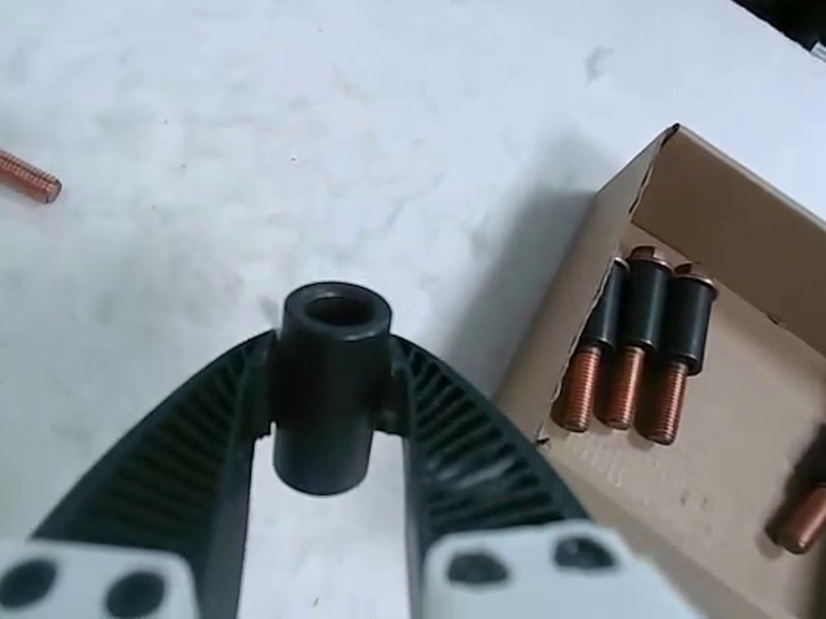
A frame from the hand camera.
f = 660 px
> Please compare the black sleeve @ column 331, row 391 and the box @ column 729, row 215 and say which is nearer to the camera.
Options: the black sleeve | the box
the black sleeve
